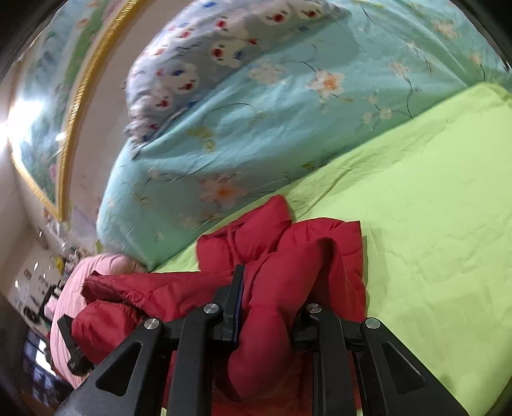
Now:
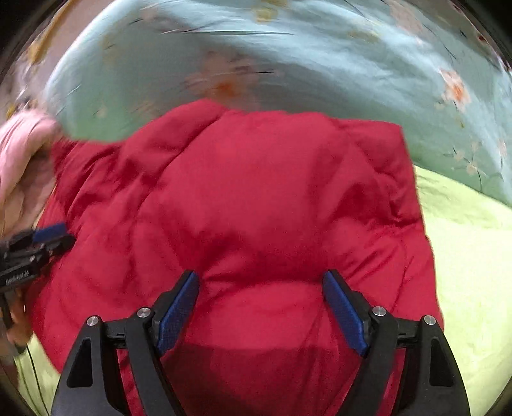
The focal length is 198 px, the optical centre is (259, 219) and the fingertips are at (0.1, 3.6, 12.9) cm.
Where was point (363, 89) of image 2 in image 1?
[279, 146]
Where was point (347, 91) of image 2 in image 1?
[274, 154]
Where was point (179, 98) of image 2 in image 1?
[204, 208]
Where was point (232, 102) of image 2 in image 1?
[231, 196]
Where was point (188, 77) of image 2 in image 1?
[201, 196]
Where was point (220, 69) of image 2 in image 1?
[213, 185]
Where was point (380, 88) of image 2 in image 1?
[286, 137]
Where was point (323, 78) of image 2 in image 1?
[259, 159]
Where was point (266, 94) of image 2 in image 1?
[243, 183]
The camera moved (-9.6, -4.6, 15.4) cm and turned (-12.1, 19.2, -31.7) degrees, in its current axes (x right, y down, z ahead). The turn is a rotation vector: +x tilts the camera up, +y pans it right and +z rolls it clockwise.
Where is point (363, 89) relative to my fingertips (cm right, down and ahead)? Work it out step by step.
Match in image 1: (279, 146)
Lens distortion: too large to triangulate
Depth ≈ 15.3 cm
Right of the camera ≈ 11.0 cm
Down from the camera ≈ -13.8 cm
From the fingertips = (right, down, depth) − fingertips = (11.0, -13.8, 15.3) − (0.1, 3.6, 12.9) = (10.9, -17.4, 2.4) cm
Between the fingers? no
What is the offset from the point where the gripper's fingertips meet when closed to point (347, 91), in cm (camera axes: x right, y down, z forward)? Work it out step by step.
Match in image 1: (274, 154)
Lens distortion: too large to triangulate
Depth ≈ 16.1 cm
Right of the camera ≈ 9.3 cm
Down from the camera ≈ -13.6 cm
From the fingertips = (right, down, depth) − fingertips = (9.3, -13.6, 16.1) − (0.1, 3.6, 12.9) = (9.2, -17.2, 3.2) cm
Between the fingers? no
